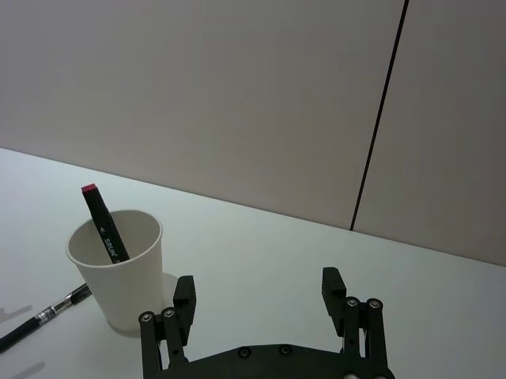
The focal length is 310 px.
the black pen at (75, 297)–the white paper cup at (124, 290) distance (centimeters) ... 12.1
